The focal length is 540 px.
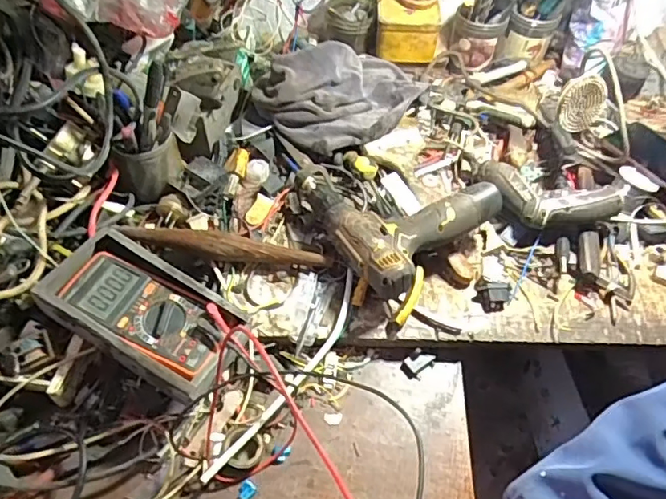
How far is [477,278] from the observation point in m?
0.667

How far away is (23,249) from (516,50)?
2.609ft

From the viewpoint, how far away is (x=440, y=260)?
65.6cm

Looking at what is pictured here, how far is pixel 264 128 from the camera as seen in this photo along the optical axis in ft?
2.551

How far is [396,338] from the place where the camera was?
624 mm

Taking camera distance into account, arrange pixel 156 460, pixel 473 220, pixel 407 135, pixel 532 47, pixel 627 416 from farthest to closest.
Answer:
pixel 532 47, pixel 407 135, pixel 473 220, pixel 156 460, pixel 627 416

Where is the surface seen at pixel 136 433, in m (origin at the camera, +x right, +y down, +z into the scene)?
(-0.204, 0.191, 0.560)

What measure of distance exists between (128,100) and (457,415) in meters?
0.560

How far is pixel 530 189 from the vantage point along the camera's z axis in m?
0.675

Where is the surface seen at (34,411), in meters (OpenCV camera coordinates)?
(-0.319, 0.173, 0.577)

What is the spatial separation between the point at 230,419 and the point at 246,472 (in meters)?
0.058

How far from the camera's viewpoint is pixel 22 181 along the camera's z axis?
667 mm

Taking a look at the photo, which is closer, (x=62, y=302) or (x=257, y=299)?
(x=62, y=302)

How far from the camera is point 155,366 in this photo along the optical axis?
1.737ft

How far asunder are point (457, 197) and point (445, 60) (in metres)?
0.399

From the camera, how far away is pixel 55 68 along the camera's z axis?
29.73 inches

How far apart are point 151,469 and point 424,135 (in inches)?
22.46

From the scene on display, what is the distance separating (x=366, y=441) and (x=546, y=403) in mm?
863

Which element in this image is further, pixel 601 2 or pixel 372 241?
pixel 601 2

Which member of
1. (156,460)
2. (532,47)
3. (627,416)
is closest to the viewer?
(627,416)

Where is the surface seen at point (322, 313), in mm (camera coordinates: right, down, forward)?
(-12, 75, 632)

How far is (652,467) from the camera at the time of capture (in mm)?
341

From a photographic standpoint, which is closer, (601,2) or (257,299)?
(257,299)
